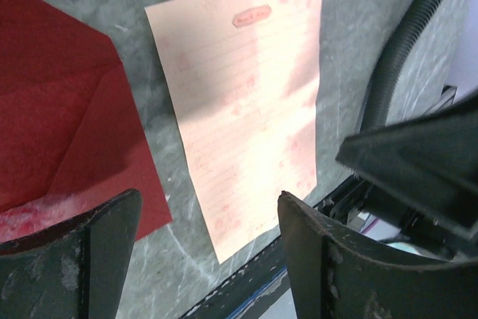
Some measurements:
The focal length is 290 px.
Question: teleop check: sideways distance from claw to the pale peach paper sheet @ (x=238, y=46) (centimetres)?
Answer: Right 1.7 cm.

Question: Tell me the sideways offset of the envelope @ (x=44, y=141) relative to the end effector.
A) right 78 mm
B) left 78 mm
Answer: B) left 78 mm

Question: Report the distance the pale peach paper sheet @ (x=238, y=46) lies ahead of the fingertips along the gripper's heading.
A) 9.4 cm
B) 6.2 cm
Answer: A) 9.4 cm

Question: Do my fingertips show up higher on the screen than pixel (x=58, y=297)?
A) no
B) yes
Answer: B) yes

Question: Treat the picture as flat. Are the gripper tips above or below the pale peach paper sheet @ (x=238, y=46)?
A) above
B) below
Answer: B) below

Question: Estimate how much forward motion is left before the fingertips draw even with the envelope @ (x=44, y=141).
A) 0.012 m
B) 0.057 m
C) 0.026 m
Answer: A) 0.012 m

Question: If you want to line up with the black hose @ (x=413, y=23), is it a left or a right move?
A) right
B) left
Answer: A) right

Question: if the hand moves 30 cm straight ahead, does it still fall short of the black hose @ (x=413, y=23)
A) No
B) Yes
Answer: A) No

